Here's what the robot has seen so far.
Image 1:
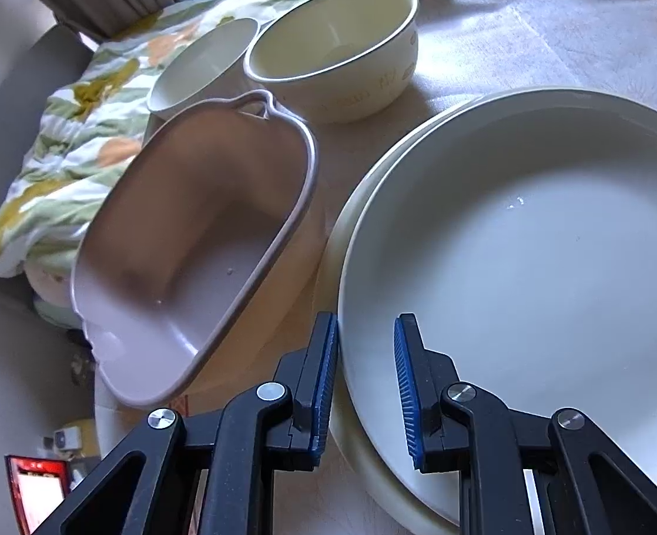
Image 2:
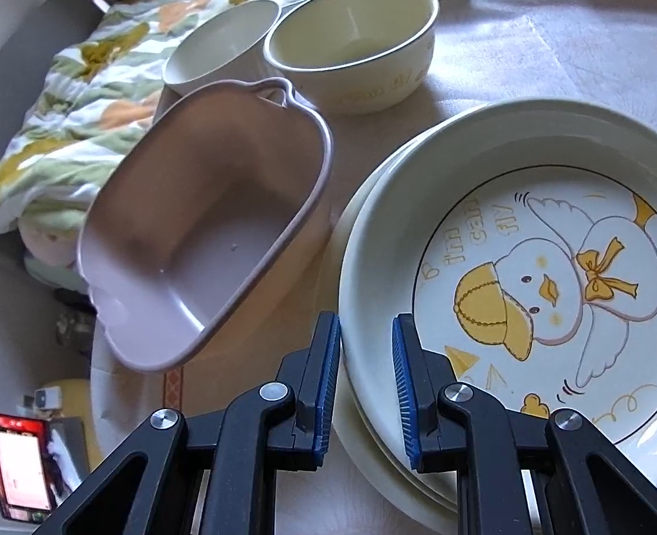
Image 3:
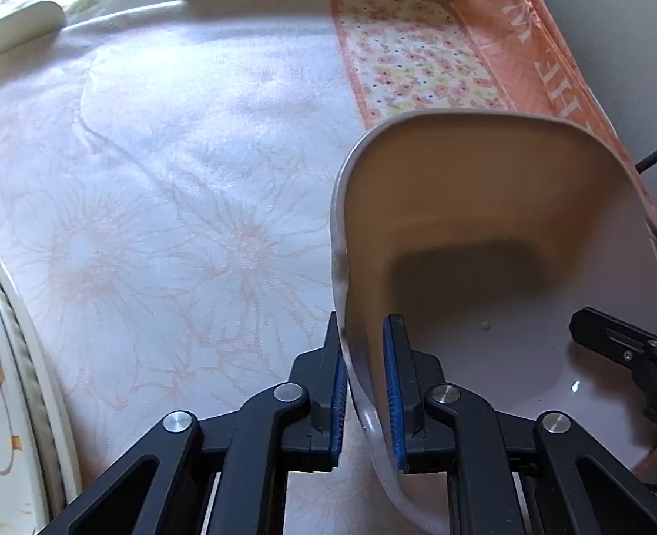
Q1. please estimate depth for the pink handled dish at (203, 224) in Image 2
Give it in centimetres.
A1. 23.8 cm

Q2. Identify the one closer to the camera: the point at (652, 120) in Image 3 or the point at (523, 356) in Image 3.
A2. the point at (523, 356) in Image 3

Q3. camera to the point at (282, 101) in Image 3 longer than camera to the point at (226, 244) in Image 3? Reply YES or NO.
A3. YES

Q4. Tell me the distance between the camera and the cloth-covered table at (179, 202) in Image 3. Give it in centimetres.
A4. 16.3 cm

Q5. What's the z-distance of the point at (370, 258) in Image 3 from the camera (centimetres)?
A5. 15.9 cm

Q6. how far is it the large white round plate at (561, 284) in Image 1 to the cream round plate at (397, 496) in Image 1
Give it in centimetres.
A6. 9.7 cm

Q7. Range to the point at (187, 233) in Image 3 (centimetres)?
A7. 15.9 cm

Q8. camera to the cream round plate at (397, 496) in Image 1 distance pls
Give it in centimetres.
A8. 8.6 cm

